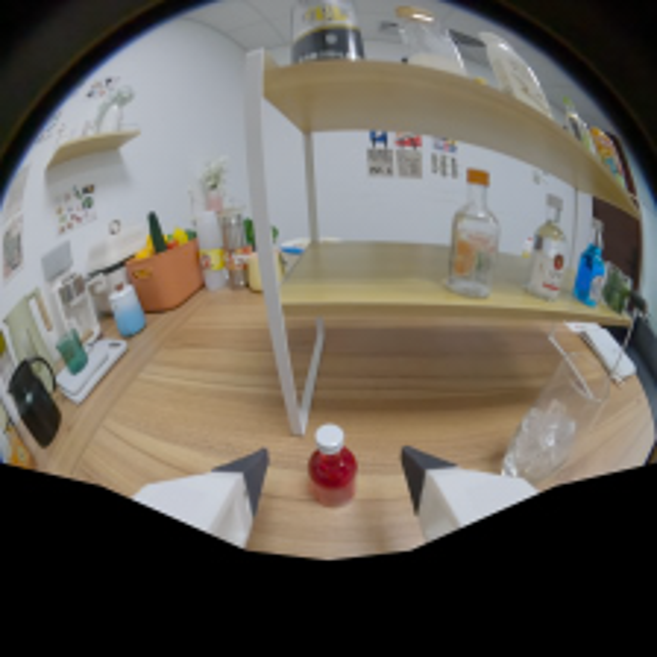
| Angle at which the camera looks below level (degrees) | 31° |
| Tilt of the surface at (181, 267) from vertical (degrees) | 8° |
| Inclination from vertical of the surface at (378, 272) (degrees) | 89° |
